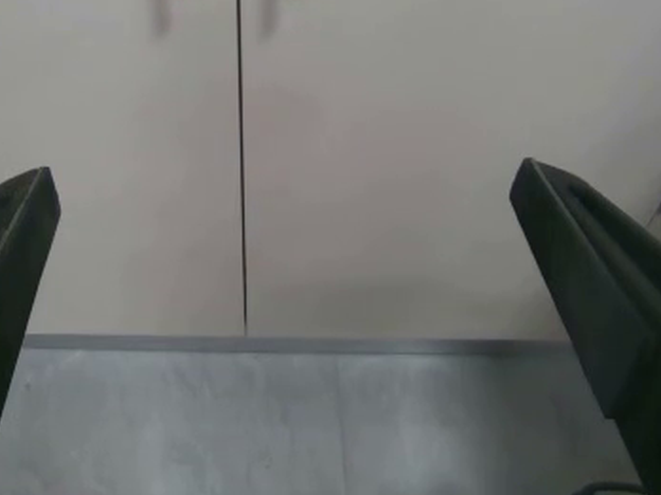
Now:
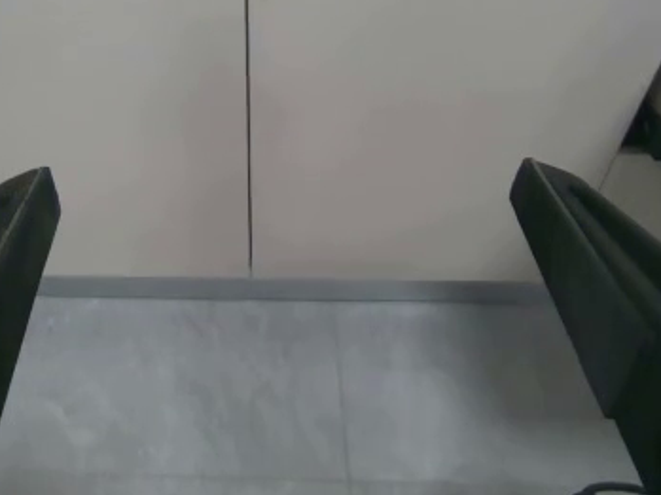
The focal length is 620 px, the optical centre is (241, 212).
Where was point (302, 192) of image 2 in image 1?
[302, 250]
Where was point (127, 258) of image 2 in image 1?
[110, 316]
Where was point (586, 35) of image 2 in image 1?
[629, 87]
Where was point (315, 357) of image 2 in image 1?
[316, 418]
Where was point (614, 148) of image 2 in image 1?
[655, 204]
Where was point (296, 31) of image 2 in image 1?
[297, 82]
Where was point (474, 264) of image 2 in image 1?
[491, 321]
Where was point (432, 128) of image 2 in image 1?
[450, 184]
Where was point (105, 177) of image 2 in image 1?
[82, 235]
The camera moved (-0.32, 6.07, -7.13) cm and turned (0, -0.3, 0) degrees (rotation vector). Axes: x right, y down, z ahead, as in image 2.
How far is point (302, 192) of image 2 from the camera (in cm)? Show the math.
In image 1: (302, 250)
Lens distortion: small
Corrected for the turn = (302, 250) rotated by (0, 0.3, 0) degrees = (305, 250)
Shift in y = 250 - 192 = 58 px
Pixels from centre = 250 - 212 = 38 px
Depth = (focal length × move down - pixels from centre × move ahead) / shift = (620 × 6.07 - 38 × (-7.13)) / 58 = (3763.4 - (-270.94)) / 58 = 4034.34 / 58 = 69.6 cm
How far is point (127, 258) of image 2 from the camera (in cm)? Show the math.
In image 1: (110, 316)
Lens distortion: small
Corrected for the turn = (110, 316) rotated by (0, 0.3, 0) degrees = (113, 316)
Shift in y = 316 - 258 = 58 px
Pixels from centre = 316 - 212 = 104 px
Depth = (focal length × move down - pixels from centre × move ahead) / shift = (620 × 6.07 - 104 × (-7.13)) / 58 = (3763.4 - (-741.52)) / 58 = 4504.92 / 58 = 77.7 cm
